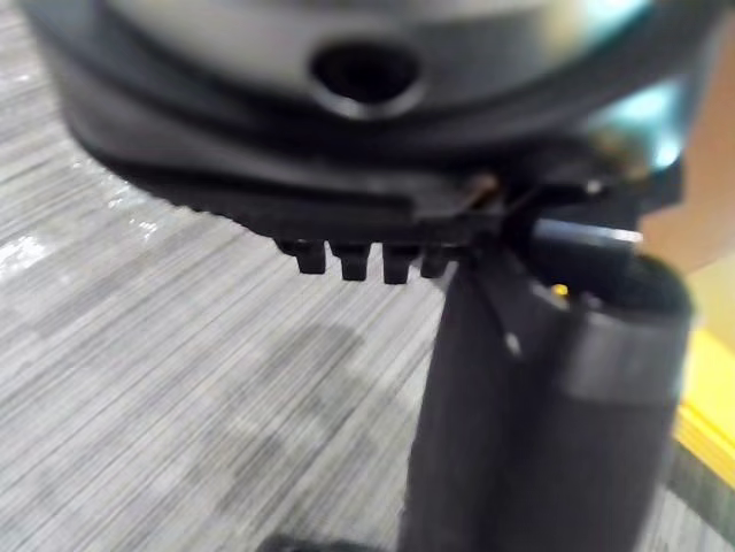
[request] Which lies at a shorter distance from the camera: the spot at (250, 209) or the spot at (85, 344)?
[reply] the spot at (250, 209)
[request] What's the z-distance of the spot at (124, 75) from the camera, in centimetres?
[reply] 4.3cm
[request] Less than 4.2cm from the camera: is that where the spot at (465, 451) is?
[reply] no
